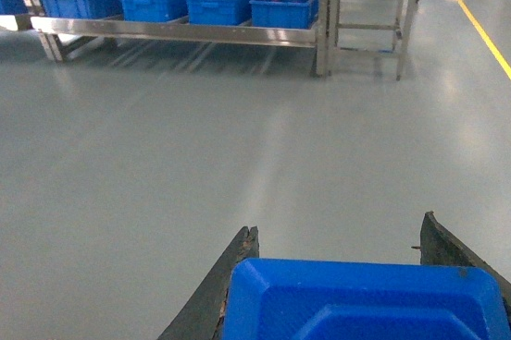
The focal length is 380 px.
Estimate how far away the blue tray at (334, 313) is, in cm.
6.4
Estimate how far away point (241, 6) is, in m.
2.32
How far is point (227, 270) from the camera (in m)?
0.07
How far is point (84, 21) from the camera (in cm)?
235.3
